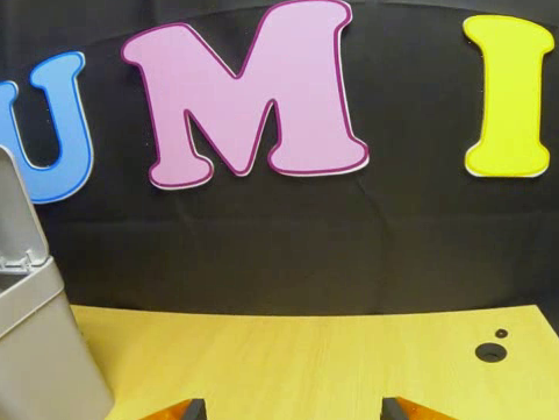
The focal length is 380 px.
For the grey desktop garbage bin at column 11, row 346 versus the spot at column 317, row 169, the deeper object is the spot at column 317, row 169.
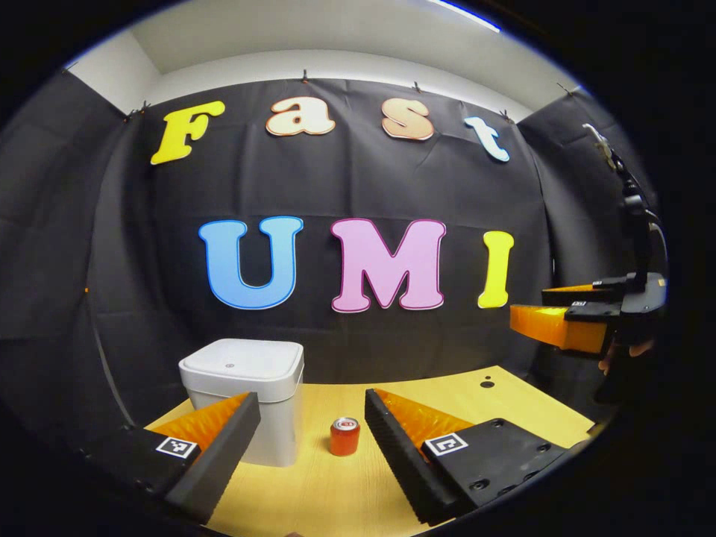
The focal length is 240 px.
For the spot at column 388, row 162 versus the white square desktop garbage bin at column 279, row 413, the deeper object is the spot at column 388, row 162.
